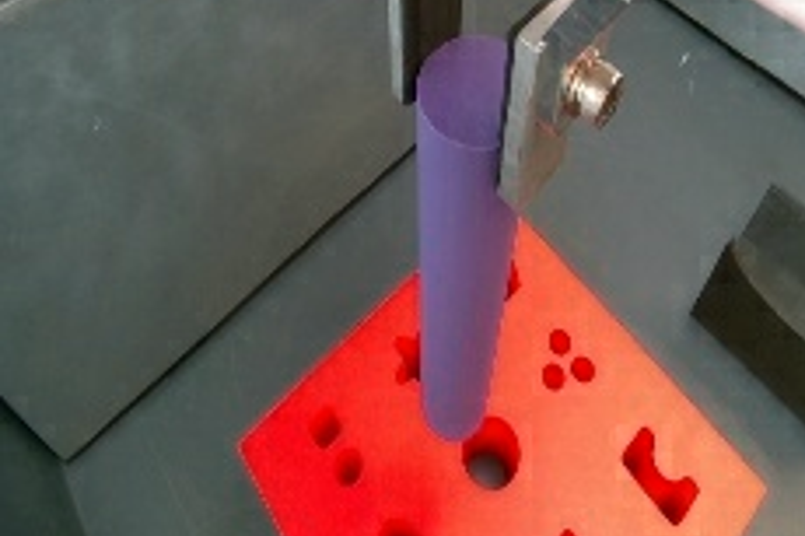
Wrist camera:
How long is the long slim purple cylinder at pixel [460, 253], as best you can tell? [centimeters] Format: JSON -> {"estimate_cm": 14.5}
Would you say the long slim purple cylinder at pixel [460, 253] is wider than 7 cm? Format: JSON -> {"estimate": false}
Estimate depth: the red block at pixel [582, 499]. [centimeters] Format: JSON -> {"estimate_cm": 32.3}
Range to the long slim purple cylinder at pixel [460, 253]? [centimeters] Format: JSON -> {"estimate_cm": 17.1}
